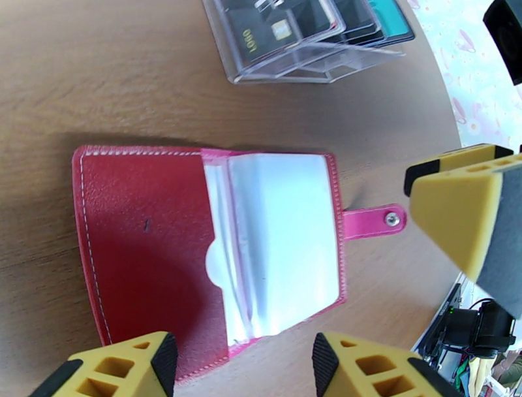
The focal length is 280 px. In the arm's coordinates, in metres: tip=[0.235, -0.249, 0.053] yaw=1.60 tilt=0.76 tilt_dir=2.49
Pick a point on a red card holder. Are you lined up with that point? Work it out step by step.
Red card holder: pixel (142, 206)
Spot straight below the gripper: (216, 316)
Offset right in the image ≈ -0.034 m
Offset up in the image ≈ 0.049 m
Image right, in the arm's axes = (cos(yaw), sin(yaw)) = (cos(1.60), sin(1.60)) = (-0.029, 1.000)
Image up, in the arm's axes = (-sin(yaw), cos(yaw)) = (-1.000, -0.029)
Move = offset right · image right + offset up · image up = -0.034 · (-0.029, 1.000) + 0.049 · (-1.000, -0.029) = (-0.048, -0.035) m
New position = tip + move = (0.235, -0.249) + (-0.048, -0.035) = (0.187, -0.284) m
Length of the move = √((-0.048)² + (-0.035)²) = 0.059 m
Lined up (within 0.02 m)? 0.059 ≥ 0.02, so no
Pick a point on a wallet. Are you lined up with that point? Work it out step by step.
Wallet: pixel (214, 247)
Spot straight below the gripper: (216, 316)
Offset right in the image ≈ 0.000 m
Offset up in the image ≈ 0.032 m
Image right, in the arm's axes = (cos(yaw), sin(yaw)) = (cos(1.60), sin(1.60)) = (-0.029, 1.000)
Image up, in the arm's axes = (-sin(yaw), cos(yaw)) = (-1.000, -0.029)
Move = offset right · image right + offset up · image up = 0.000 · (-0.029, 1.000) + 0.032 · (-1.000, -0.029) = (-0.032, -0.001) m
New position = tip + move = (0.235, -0.249) + (-0.032, -0.001) = (0.203, -0.250) m
Length of the move = √((-0.032)² + (-0.001)²) = 0.032 m
Lined up (within 0.02 m)? 0.032 ≥ 0.02, so no
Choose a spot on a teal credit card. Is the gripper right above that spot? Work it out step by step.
Teal credit card: pixel (397, 31)
Spot straight below the gripper: (216, 316)
Offset right in the image ≈ 0.095 m
Offset up in the image ≈ 0.165 m
Image right, in the arm's axes = (cos(yaw), sin(yaw)) = (cos(1.60), sin(1.60)) = (-0.029, 1.000)
Image up, in the arm's axes = (-sin(yaw), cos(yaw)) = (-1.000, -0.029)
Move = offset right · image right + offset up · image up = 0.095 · (-0.029, 1.000) + 0.165 · (-1.000, -0.029) = (-0.168, 0.090) m
New position = tip + move = (0.235, -0.249) + (-0.168, 0.090) = (0.067, -0.159) m
Length of the move = √((-0.168)² + 0.090²) = 0.191 m
Lined up (within 0.02 m)? 0.191 ≥ 0.02, so no
